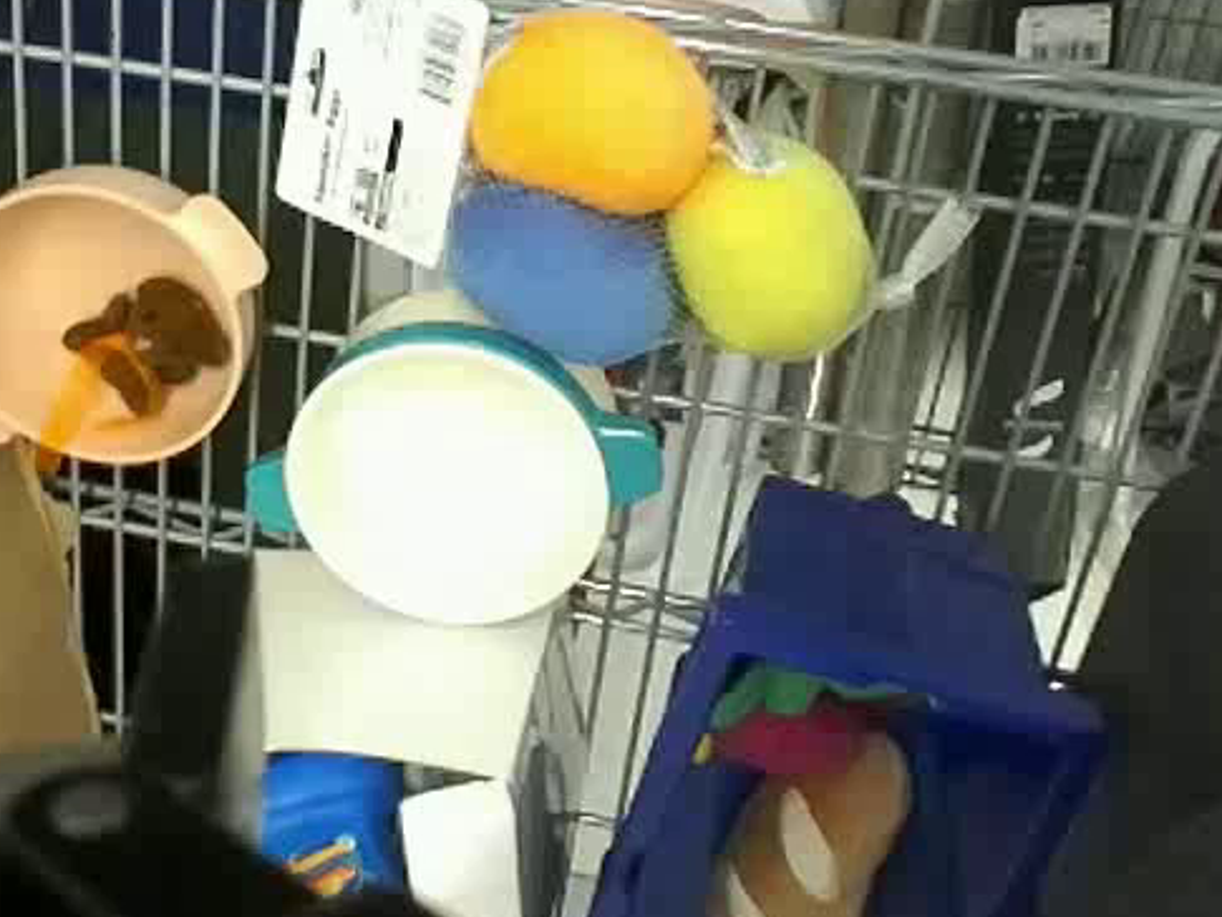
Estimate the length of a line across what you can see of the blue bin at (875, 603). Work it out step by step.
Real size ≈ 13.5 cm
Edges: (662, 724), (1036, 892)
Size in pixels = sqrt((1036 - 662)^2 + (892 - 724)^2) = 410 px
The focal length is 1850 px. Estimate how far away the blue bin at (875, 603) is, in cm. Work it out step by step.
Depth = focal length * real size / size in pixels = 1850 * 13.5 / 410 = 60.9 cm
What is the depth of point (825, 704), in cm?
65.3
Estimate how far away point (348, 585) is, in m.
0.772
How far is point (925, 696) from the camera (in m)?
0.606
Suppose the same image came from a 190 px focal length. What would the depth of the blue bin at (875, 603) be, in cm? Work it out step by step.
Depth = focal length * real size / size in pixels = 190 * 13.5 / 410 = 6.3 cm
